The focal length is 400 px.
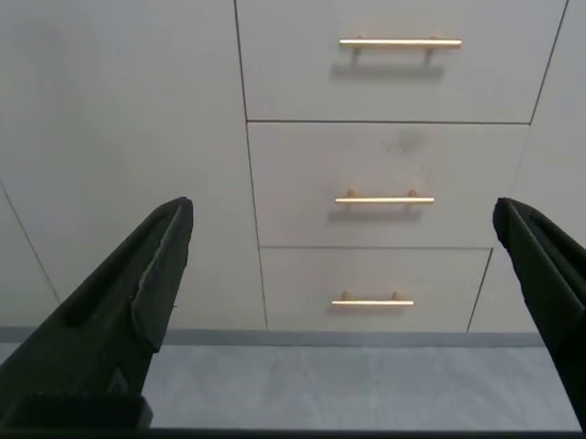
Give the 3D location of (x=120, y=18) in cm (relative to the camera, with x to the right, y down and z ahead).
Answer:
(-21.4, -25.0, 50.4)

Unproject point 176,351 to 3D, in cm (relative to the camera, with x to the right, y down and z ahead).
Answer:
(-25.1, 28.9, 88.1)

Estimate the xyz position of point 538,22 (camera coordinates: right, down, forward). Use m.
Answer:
(0.311, -0.249, 0.479)

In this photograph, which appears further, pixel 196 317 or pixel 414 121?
pixel 196 317

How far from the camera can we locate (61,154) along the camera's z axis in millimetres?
619

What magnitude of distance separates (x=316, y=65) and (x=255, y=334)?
57.7 cm

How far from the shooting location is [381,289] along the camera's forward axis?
741 mm

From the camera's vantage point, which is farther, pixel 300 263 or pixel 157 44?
pixel 300 263

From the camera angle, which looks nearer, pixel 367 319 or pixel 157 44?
pixel 157 44

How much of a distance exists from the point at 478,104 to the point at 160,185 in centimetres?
49.0

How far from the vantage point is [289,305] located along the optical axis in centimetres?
77.3

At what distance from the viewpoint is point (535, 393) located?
78.2 cm

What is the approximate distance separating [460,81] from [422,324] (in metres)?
0.485

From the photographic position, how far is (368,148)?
584 mm

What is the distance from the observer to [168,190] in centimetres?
64.3

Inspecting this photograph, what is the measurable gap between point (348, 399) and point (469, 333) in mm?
285

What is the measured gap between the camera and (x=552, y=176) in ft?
1.967

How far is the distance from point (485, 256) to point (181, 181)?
0.534 metres

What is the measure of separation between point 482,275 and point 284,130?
0.455 meters

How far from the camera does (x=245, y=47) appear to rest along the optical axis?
513 mm

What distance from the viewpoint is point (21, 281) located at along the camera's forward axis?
0.780 m
